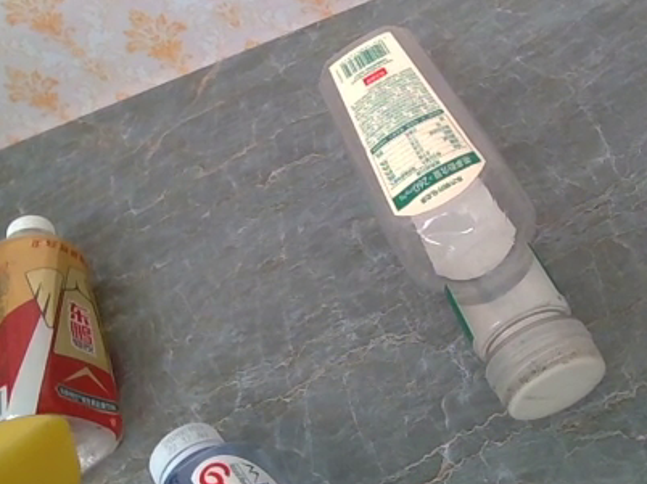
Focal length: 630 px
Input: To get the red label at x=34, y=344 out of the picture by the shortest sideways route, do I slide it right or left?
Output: Left.
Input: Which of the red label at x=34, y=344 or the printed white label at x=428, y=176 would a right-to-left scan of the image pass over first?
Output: The printed white label.
